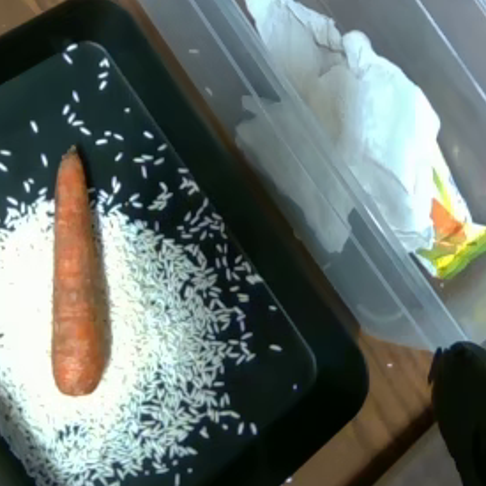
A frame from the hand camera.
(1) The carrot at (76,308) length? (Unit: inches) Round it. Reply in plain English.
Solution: The estimated length of the carrot at (76,308) is 5 in.
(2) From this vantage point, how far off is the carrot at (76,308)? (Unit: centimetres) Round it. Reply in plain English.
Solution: The range from the camera to the carrot at (76,308) is 29 cm.
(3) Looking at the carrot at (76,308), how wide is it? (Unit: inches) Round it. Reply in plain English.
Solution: The breadth of the carrot at (76,308) is about 1 in.
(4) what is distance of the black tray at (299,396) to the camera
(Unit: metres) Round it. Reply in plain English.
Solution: The black tray at (299,396) lies at roughly 0.34 m from the camera.
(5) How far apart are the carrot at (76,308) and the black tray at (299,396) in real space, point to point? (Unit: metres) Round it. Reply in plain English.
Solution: The distance from the carrot at (76,308) to the black tray at (299,396) is 0.15 m.
